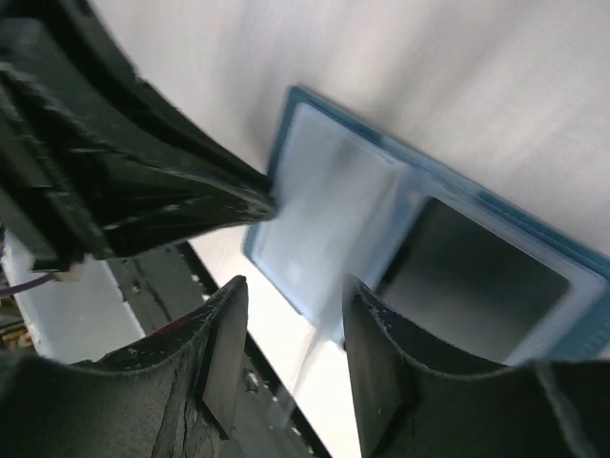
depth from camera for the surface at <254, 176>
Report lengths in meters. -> about 0.186 meters
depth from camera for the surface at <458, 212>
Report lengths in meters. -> about 0.133 meters
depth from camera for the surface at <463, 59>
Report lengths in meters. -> about 0.128 meters
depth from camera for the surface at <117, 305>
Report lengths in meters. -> about 0.381 meters
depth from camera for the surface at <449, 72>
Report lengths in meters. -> about 0.132 meters
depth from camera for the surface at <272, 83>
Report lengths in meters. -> about 0.189 meters
